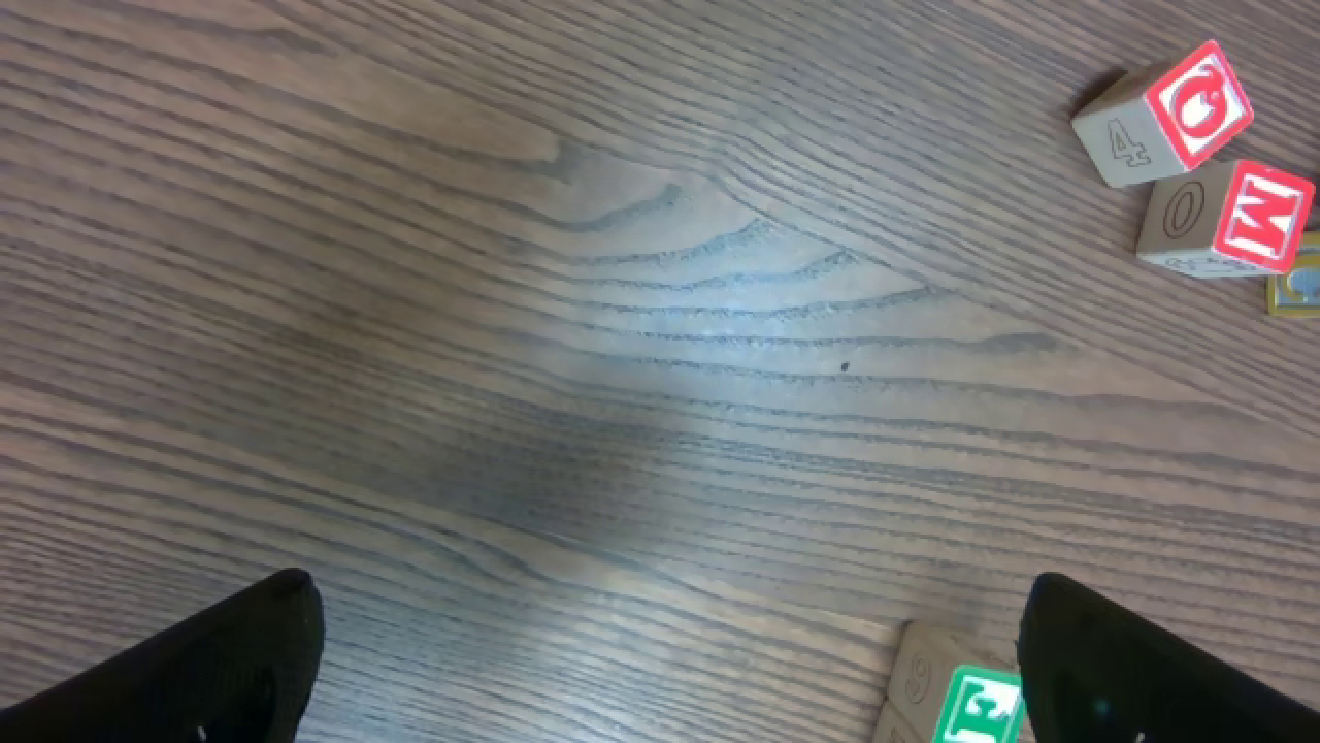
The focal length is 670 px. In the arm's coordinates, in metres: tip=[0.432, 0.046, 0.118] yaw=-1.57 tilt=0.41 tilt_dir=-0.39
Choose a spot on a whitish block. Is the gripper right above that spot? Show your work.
Whitish block: pixel (1170, 112)
Going straight down, the gripper lands at: (598, 446)
Error right in the image ≈ 0.175 m
Error up in the image ≈ 0.107 m
Image right, in the arm's axes = (cos(yaw), sin(yaw)) = (cos(-1.57), sin(-1.57)) = (0.001, -1.000)
Image up, in the arm's axes = (-sin(yaw), cos(yaw)) = (1.000, 0.001)
Move = error right × image right + error up × image up = 0.175 × (0.001, -1.000) + 0.107 × (1.000, 0.001) = (0.107, -0.175) m
Goal = tip + move = (0.432, 0.046) + (0.107, -0.175) = (0.539, -0.129) m
Distance to move = √(0.107² + (-0.175)²) = 0.205 m
Lined up (within 0.02 m)? 0.205 ≥ 0.02, so no
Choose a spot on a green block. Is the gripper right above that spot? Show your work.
Green block: pixel (993, 694)
Going straight down, the gripper lands at: (598, 446)
Error right in the image ≈ 0.126 m
Error up in the image ≈ -0.078 m
Image right, in the arm's axes = (cos(yaw), sin(yaw)) = (cos(-1.57), sin(-1.57)) = (0.001, -1.000)
Image up, in the arm's axes = (-sin(yaw), cos(yaw)) = (1.000, 0.001)
Move = error right × image right + error up × image up = 0.126 × (0.001, -1.000) + (-0.078) × (1.000, 0.001) = (-0.078, -0.126) m
Goal = tip + move = (0.432, 0.046) + (-0.078, -0.126) = (0.354, -0.080) m
Distance to move = √((-0.078)² + (-0.126)²) = 0.148 m
Lined up (within 0.02 m)? 0.148 ≥ 0.02, so no
